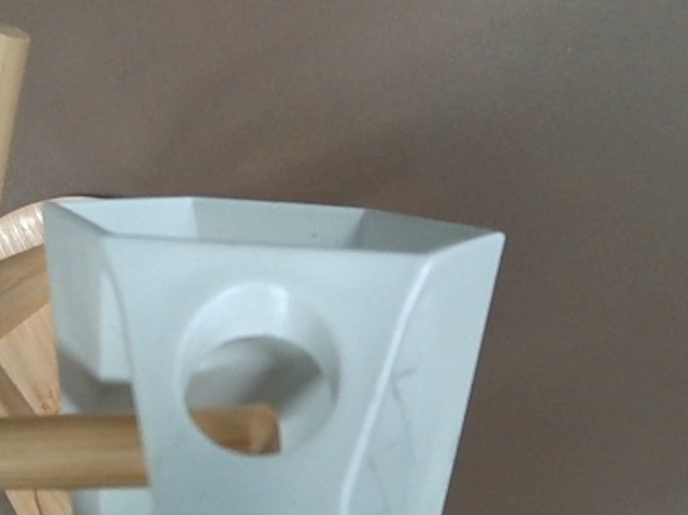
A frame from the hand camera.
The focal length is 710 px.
Of the cup at (299, 470) and the spot at pixel (505, 202), which sits deeper in the scene? Answer in a sentence.
The spot at pixel (505, 202) is the more distant one.

Of the spot at pixel (53, 6) and the spot at pixel (70, 323), which sits deeper in the scene? Answer in a sentence.
The spot at pixel (53, 6) is the more distant one.

Of the spot at pixel (33, 222) and the spot at pixel (534, 248), which sits deeper in the scene? Answer in a sentence.
The spot at pixel (534, 248) is the more distant one.

What's the range from the camera to the spot at pixel (616, 392)? Tell me briefly.
Looks like 411 millimeters.

Quick one: depth of the spot at pixel (617, 450)? Answer in a sentence.
The depth is 415 millimeters.

Work out how far the spot at pixel (70, 323) is from the spot at pixel (505, 202). Answer in a sentence.
My estimate is 308 millimeters.

need distance the spot at pixel (617, 450) to the cup at (299, 470)
Tell me briefly.
Roughly 366 millimeters in a straight line.

